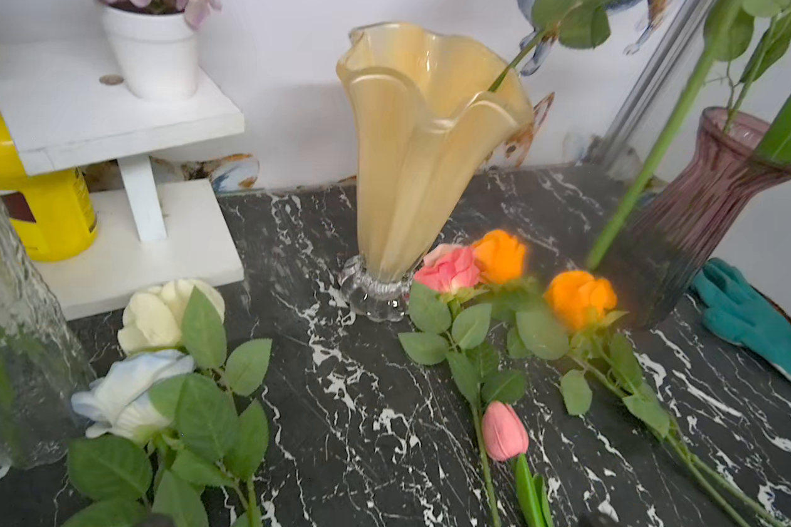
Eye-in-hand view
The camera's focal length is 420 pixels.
Pick false or true: the teal glove is to the right of the orange rose located at (582, 297).
a) false
b) true
b) true
Would a block dropped immediately to the image-left of the orange rose located at (582, 297) crowd the space between the orange rose located at (582, 297) and the teal glove?
a) yes
b) no
b) no
